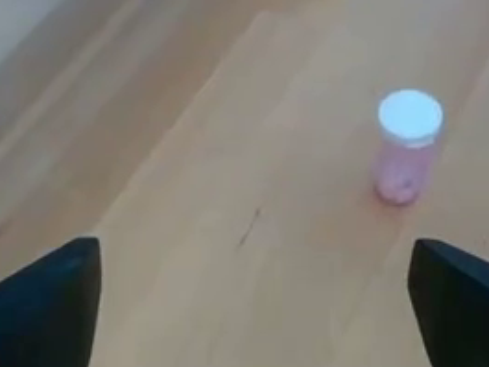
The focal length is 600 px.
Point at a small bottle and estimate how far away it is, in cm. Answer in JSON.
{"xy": [408, 109], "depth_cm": 25.6}
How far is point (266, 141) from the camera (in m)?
0.335
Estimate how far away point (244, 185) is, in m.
0.322
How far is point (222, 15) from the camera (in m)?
0.396
